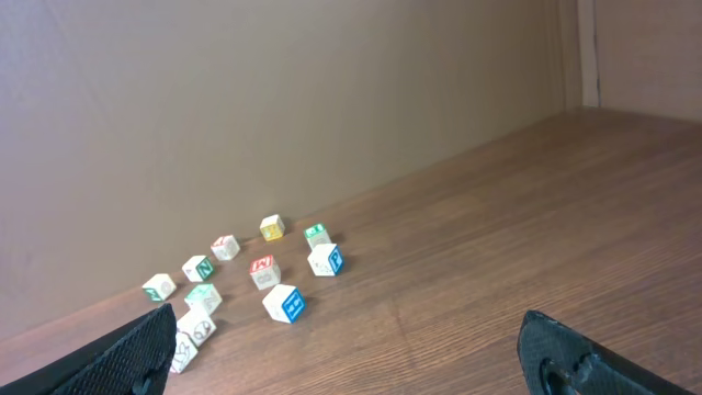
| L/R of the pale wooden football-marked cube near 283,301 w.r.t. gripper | left |
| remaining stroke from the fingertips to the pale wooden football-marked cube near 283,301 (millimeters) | 238 |
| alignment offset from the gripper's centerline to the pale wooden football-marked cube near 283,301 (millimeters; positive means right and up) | (-73, -198) |
